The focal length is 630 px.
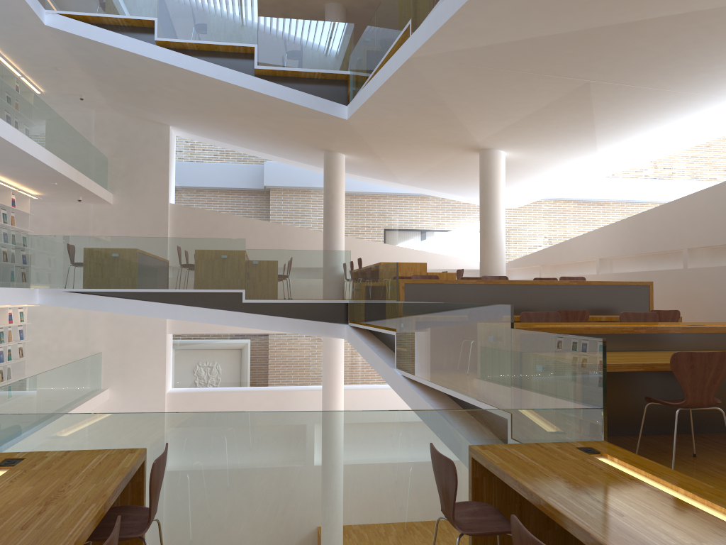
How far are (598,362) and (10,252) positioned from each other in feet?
25.3

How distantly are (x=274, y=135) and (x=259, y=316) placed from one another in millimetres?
4230

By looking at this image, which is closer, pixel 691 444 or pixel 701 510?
pixel 701 510

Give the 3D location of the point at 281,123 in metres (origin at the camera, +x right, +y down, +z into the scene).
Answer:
(-1.44, -2.62, 11.05)

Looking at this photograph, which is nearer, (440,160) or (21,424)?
(21,424)

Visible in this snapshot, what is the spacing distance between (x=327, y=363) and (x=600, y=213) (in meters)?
5.70

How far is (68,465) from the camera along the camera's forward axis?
283 centimetres

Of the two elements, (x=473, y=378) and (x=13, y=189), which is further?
(x=13, y=189)

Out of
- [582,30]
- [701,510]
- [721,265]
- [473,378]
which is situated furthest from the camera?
[721,265]

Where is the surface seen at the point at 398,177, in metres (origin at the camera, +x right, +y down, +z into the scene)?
(0.79, -2.08, 13.84)

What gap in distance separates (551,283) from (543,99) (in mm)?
2257

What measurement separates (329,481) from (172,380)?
11338mm

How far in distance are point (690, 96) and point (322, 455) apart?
20.6 ft

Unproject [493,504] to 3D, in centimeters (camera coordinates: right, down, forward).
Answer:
(66, 119, 321)

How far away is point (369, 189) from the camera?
14.6 meters

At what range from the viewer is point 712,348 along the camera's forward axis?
15.5ft

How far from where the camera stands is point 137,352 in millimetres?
13350

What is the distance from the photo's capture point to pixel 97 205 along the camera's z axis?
43.7 ft

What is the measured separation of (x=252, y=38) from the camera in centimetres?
965

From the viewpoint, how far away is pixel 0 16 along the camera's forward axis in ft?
29.3

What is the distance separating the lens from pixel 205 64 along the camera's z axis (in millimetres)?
9526

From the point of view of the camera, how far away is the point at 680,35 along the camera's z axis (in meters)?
5.69

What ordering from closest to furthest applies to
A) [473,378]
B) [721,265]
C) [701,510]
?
[701,510], [473,378], [721,265]
